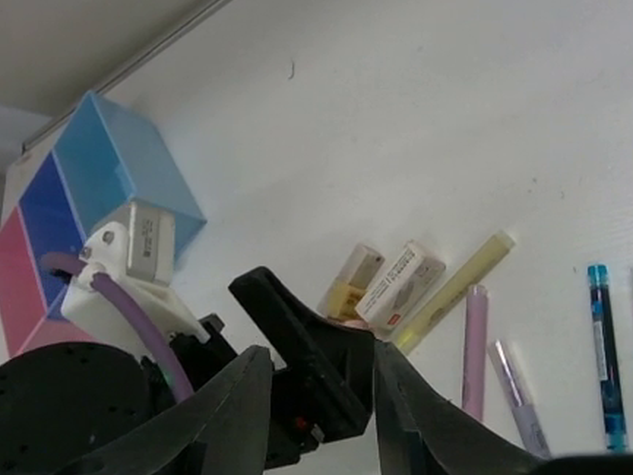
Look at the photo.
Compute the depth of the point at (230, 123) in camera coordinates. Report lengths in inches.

About 21.0 inches

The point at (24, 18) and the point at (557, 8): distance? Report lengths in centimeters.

About 58.0 centimeters

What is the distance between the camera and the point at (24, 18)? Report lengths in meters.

About 0.674 meters

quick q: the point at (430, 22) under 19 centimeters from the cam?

Nope

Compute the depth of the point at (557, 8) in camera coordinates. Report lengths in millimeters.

About 352 millimeters

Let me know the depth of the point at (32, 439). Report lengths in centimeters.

About 16.7 centimeters

